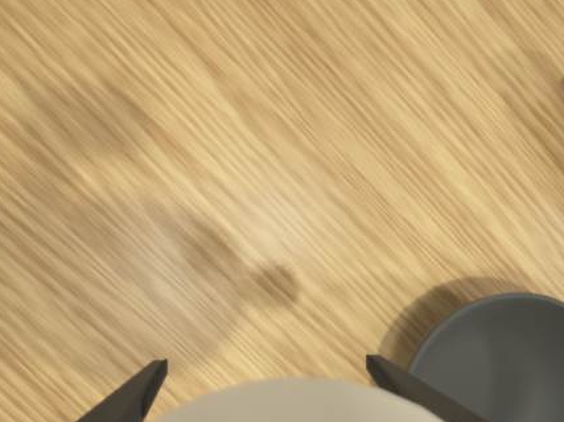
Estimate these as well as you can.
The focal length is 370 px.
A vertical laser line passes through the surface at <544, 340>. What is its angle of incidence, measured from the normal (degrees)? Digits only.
41

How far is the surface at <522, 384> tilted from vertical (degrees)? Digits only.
86

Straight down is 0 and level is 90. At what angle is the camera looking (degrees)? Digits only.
10

